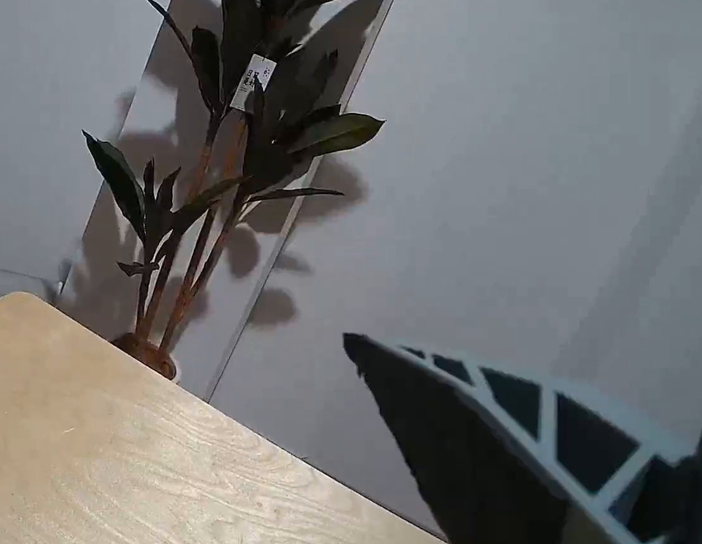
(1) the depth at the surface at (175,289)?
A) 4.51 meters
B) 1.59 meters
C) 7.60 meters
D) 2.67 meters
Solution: B) 1.59 meters
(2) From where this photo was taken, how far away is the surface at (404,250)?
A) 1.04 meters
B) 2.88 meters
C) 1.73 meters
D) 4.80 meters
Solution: C) 1.73 meters
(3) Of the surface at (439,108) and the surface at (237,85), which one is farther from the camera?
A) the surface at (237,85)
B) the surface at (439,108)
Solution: B) the surface at (439,108)
